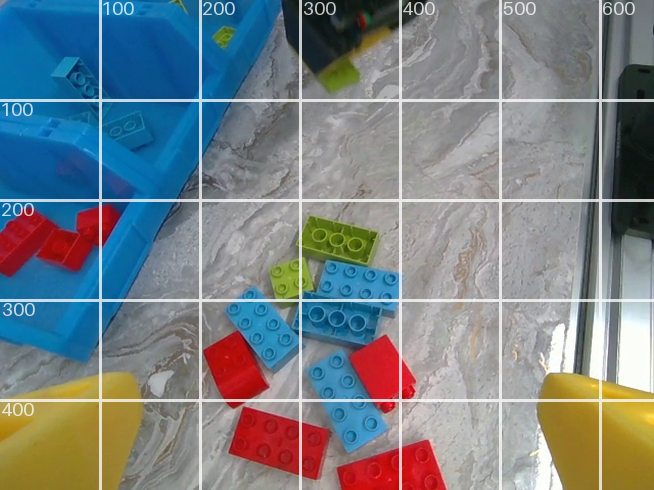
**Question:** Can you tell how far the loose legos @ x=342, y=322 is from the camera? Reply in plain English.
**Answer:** The z-distance from the camera to the loose legos @ x=342, y=322 is 11.9 inches.

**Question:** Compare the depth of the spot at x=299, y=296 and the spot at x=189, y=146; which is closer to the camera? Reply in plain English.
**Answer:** Depth-wise, of the spot at x=299, y=296 and the spot at x=189, y=146, the nearer is the spot at x=299, y=296.

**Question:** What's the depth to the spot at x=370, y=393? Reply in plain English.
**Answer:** Along the camera's viewing axis, the spot at x=370, y=393 is 10.5 inches out.

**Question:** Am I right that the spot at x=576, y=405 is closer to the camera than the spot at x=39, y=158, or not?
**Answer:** yes

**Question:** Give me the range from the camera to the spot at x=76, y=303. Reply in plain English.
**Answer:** The camera is separated from the spot at x=76, y=303 by 11.8 inches.

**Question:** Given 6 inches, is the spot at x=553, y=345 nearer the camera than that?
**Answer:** no

